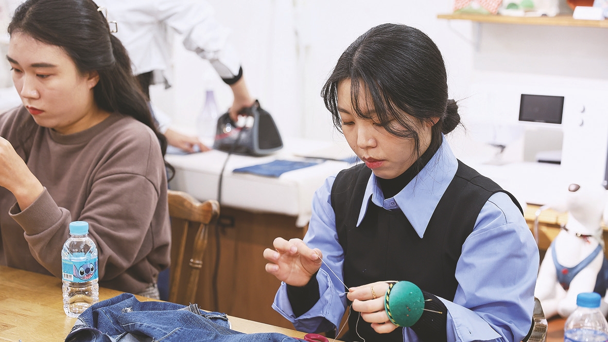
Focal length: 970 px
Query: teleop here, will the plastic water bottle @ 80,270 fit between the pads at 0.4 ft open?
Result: yes
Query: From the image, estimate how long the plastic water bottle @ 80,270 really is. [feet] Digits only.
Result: 0.6
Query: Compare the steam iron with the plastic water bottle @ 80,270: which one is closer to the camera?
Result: plastic water bottle
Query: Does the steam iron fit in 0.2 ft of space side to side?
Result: no
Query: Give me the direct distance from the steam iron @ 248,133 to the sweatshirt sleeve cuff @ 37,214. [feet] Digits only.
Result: 3.1
